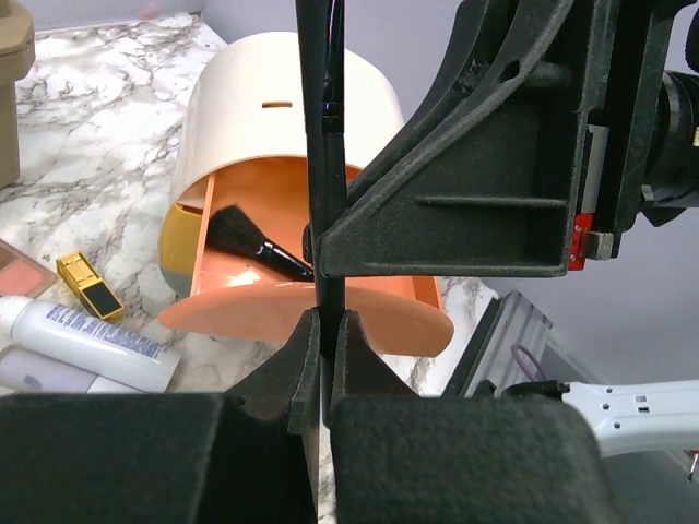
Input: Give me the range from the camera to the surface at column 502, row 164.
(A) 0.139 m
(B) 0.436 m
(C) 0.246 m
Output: (A) 0.139 m
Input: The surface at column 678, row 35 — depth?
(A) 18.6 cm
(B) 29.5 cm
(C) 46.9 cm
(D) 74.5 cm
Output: (C) 46.9 cm
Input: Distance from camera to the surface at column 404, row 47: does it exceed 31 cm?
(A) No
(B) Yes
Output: (B) Yes
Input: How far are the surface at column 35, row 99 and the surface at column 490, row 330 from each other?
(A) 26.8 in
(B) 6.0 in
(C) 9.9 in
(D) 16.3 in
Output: (A) 26.8 in
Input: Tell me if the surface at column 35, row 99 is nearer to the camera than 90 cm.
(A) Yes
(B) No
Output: (A) Yes
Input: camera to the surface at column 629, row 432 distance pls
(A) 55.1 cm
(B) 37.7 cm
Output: (B) 37.7 cm
